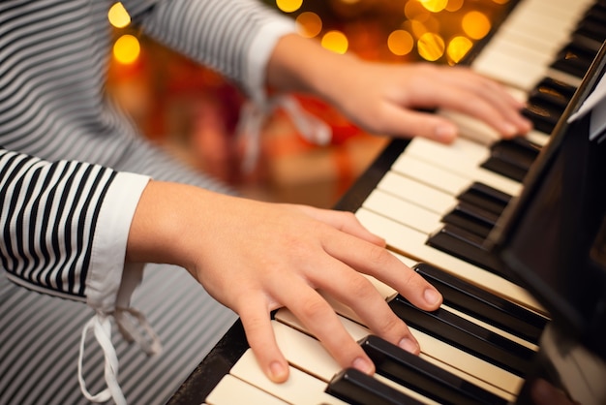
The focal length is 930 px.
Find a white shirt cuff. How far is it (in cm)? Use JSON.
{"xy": [114, 244], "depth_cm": 51.9}
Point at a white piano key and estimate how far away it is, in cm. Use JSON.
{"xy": [427, 346], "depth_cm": 50.1}
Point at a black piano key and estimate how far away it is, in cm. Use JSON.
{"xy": [467, 335], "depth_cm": 50.6}
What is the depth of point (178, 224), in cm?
52.4
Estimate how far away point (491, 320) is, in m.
0.515
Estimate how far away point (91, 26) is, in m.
0.647
